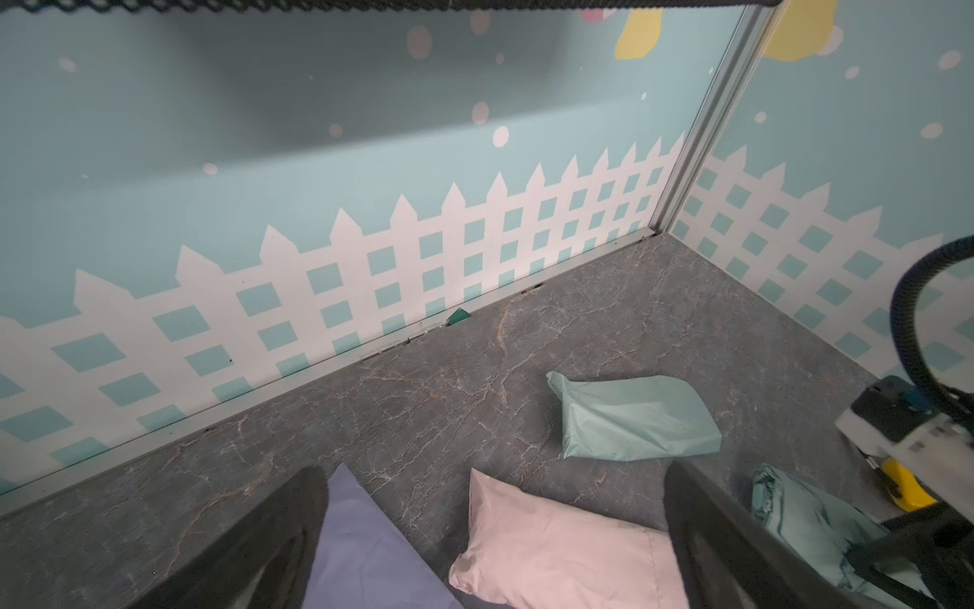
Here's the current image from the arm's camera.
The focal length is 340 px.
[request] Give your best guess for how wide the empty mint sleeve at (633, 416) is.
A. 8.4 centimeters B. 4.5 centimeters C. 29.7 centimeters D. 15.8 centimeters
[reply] A
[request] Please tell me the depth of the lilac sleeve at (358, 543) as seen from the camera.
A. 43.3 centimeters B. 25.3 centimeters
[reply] B
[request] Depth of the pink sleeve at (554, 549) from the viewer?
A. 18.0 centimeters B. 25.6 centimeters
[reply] B
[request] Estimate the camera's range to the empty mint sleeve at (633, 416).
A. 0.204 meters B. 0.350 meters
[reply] B
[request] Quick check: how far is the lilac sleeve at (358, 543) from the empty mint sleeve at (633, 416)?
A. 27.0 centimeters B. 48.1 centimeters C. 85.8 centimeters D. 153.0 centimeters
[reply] A
